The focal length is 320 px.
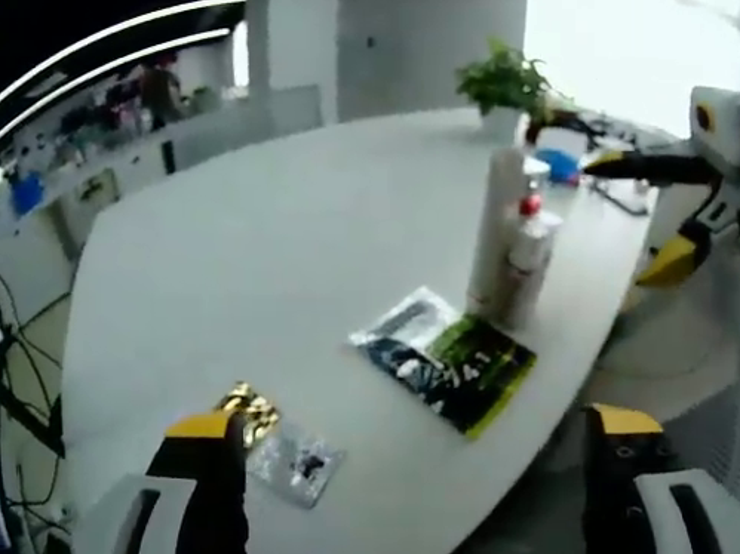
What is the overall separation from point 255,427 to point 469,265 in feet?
1.065

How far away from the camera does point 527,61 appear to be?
80.6 cm

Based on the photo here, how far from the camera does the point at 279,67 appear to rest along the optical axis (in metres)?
2.137

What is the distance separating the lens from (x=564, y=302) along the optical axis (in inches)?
13.36

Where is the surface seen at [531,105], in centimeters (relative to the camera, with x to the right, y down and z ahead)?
(53.3, -58.9, 85.2)

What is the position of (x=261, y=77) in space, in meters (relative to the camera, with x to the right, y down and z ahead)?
(-0.983, -1.706, 2.213)

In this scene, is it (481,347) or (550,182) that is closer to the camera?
(481,347)

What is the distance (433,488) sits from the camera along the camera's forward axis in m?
0.198

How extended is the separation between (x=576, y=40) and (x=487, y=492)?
247.2 centimetres

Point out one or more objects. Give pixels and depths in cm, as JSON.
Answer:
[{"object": "red-topped jar", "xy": [530, 209], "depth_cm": 27.2}, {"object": "potted plant", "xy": [500, 76], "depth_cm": 83.1}]

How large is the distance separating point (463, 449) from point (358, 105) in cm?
339.1

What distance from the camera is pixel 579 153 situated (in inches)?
23.91

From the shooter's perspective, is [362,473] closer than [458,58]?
Yes

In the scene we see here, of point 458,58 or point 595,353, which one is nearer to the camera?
point 595,353

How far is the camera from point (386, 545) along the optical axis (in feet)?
0.538

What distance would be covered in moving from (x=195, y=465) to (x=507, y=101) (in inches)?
43.77

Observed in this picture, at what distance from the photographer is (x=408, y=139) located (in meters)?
0.948

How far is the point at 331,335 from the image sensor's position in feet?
1.077
